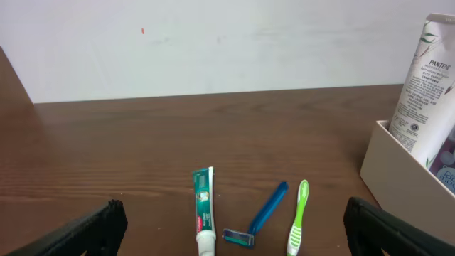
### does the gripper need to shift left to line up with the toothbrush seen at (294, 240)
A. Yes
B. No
B

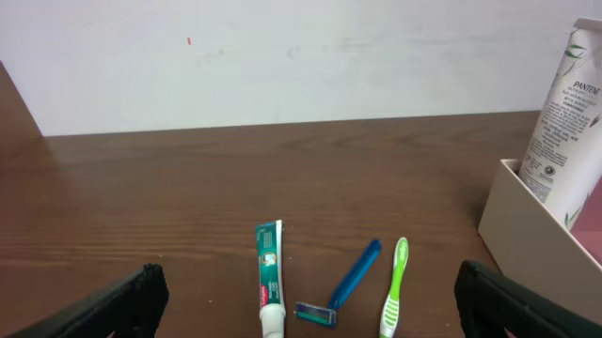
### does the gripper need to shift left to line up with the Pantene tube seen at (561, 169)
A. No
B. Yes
A

